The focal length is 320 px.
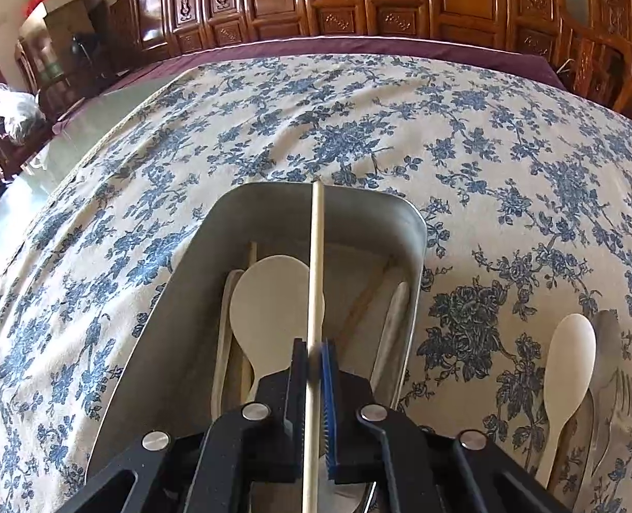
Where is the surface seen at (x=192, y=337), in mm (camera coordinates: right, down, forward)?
(-73, 48, 175)

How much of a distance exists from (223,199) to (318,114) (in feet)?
0.671

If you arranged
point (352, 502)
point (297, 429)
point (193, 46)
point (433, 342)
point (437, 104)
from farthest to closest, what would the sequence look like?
point (193, 46) → point (437, 104) → point (433, 342) → point (352, 502) → point (297, 429)

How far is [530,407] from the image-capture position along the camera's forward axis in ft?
0.442

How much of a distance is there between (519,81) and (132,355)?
22.58 inches

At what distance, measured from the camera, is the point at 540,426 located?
0.126m

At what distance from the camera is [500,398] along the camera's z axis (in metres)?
0.142

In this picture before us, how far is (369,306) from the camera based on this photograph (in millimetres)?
188

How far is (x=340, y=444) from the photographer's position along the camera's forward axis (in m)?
0.067

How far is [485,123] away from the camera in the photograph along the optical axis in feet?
0.979

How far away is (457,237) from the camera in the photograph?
0.212 metres

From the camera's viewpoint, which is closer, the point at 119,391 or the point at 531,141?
the point at 119,391

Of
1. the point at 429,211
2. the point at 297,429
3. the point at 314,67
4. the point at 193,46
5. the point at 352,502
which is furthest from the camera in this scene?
the point at 193,46

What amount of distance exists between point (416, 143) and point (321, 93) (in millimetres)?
164

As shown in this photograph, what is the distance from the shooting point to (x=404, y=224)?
170mm

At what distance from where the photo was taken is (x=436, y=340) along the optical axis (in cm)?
17.0

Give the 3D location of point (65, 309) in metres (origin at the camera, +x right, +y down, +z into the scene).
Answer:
(-0.233, 0.046, 0.226)

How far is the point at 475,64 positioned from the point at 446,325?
2.703 feet

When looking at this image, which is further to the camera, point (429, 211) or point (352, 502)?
point (429, 211)

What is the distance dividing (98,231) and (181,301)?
20.2cm

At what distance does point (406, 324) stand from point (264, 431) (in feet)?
0.408

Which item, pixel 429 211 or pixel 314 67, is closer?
pixel 429 211

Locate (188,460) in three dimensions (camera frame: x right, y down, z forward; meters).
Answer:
(-0.032, 0.050, 0.063)
